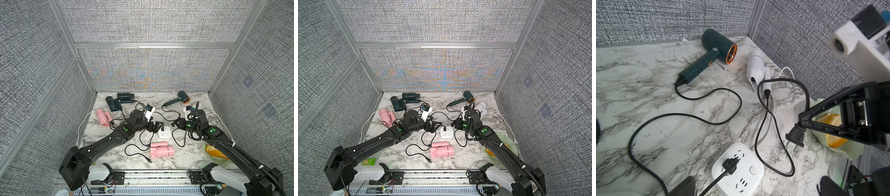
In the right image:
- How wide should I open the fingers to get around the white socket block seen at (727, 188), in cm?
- ~9.5 centimeters.
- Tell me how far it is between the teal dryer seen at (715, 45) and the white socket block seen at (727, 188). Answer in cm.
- ~39.6 centimeters.
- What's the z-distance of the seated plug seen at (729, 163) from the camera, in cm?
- ~24.0 centimeters.
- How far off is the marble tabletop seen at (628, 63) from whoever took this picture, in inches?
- ~12.8 inches.
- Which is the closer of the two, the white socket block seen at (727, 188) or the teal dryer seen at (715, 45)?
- The white socket block.
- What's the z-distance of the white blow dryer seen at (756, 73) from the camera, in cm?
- ~41.9 centimeters.
